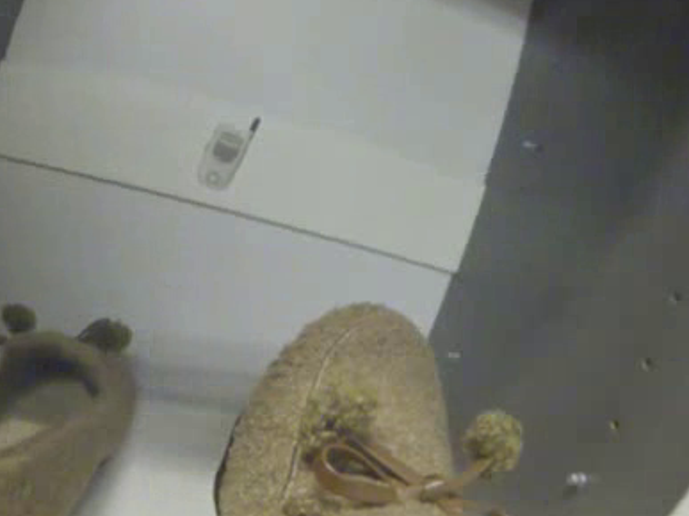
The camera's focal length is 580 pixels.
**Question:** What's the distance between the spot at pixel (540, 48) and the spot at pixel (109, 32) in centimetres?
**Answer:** 27.3

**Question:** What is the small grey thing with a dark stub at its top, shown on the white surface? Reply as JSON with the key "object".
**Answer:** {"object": "mobile phone with an antenna"}

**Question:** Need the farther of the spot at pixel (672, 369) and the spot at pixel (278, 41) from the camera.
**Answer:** spot at pixel (278, 41)

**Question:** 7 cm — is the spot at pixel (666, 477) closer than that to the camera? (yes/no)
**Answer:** no

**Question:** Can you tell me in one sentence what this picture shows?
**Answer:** A pair of fuzzy brown slippers with pom-poms sits on a white surface near a small grey phone with an antenna, with a dark grey panel dotted with small holes or studs to the right.

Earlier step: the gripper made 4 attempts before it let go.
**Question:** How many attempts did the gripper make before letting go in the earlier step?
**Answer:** The gripper made 4 attempts before letting go.

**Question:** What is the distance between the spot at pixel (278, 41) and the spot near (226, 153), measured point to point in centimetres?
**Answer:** 8.7

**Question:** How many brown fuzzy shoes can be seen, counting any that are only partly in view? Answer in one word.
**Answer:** Two

